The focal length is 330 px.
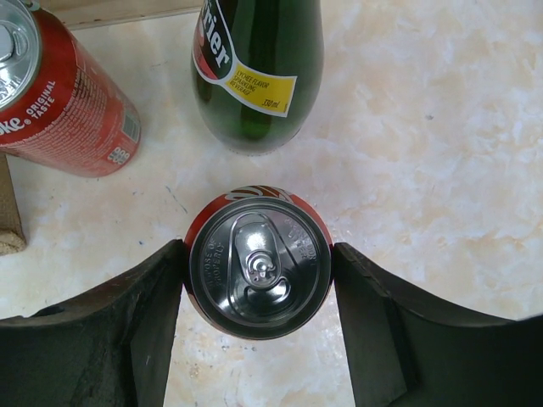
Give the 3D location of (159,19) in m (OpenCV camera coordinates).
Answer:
(-0.083, -0.138, 0.243)

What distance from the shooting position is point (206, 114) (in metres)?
0.176

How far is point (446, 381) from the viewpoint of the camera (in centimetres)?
6.2

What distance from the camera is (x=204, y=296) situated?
0.127 meters

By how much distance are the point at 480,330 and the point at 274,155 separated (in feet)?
0.667

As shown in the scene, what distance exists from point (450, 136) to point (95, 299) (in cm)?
26.5

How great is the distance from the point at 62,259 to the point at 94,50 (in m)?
0.151

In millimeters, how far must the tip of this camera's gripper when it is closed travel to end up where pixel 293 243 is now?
24

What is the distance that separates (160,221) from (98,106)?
0.094 metres

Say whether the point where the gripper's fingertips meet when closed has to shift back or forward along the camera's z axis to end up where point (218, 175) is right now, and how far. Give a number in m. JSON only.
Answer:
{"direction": "forward", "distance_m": 0.091}

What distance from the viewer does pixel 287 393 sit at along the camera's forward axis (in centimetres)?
23.3

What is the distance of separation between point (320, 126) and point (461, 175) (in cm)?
11.7

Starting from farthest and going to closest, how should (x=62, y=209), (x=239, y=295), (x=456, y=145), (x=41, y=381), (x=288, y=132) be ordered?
1. (x=456, y=145)
2. (x=62, y=209)
3. (x=288, y=132)
4. (x=239, y=295)
5. (x=41, y=381)

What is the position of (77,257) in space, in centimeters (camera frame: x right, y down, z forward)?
(-13.4, 3.5, 22.7)

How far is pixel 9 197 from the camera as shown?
0.221 m

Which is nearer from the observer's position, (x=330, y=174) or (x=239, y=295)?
(x=239, y=295)

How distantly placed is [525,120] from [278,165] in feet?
0.668

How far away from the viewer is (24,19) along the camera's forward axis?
0.407 feet

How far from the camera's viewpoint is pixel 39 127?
13.4cm

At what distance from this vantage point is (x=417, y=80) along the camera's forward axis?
258mm

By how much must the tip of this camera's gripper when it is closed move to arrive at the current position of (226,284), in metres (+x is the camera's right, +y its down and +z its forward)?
(-0.013, 0.010, -0.022)

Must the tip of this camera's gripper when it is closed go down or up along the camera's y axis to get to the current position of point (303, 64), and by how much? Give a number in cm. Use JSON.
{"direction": "up", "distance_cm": 7.5}

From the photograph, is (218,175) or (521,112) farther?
(521,112)

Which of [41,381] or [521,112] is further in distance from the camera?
[521,112]

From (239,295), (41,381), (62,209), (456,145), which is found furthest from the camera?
(456,145)

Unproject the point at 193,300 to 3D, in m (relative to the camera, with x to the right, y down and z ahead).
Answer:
(-0.031, 0.037, 0.131)

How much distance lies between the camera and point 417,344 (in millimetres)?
72
